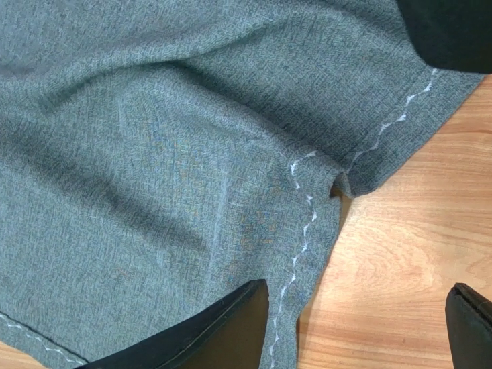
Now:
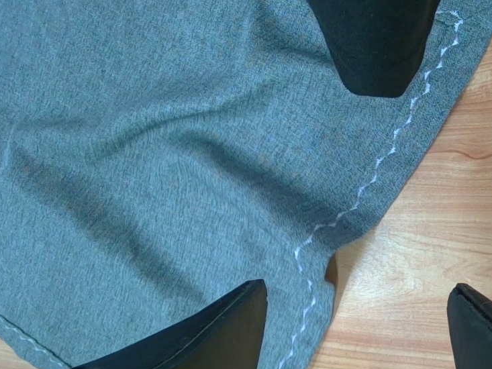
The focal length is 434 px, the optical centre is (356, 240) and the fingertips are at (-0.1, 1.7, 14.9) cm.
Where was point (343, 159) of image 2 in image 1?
[344, 116]
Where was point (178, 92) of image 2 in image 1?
[151, 39]
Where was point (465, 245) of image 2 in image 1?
out of view
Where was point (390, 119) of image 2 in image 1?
[405, 82]
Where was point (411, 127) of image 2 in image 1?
[429, 96]
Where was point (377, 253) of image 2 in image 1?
[391, 244]
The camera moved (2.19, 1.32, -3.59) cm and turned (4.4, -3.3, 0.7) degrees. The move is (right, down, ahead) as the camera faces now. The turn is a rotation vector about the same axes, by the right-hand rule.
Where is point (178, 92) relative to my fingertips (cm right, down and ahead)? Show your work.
Match in image 1: (151, 39)
Lens distortion: too large to triangulate
Estimated depth ≈ 32.5 cm
Right of the camera = (x - centre x) · depth / focal length = (178 - 356) · 32.5 / 434 = -13.3 cm
Down from the camera = (y - centre y) · depth / focal length = (92 - 240) · 32.5 / 434 = -11.1 cm
Offset = (right, down, depth) - fingertips = (-13.3, -11.1, 32.5) - (-0.1, 1.7, 14.9) = (-13.2, -12.8, 17.6) cm
Between the fingers? no
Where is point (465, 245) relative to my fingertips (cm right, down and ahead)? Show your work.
Match in image 1: out of view, so can't triangulate
Estimated depth ≈ 27.1 cm
Right of the camera = (x - centre x) · depth / focal length = (465 - 356) · 27.1 / 434 = 6.8 cm
Down from the camera = (y - centre y) · depth / focal length = (245 - 240) · 27.1 / 434 = 0.3 cm
Offset = (right, down, depth) - fingertips = (6.8, 0.3, 27.1) - (-0.1, 1.7, 14.9) = (6.9, -1.4, 12.2) cm
Between the fingers? no
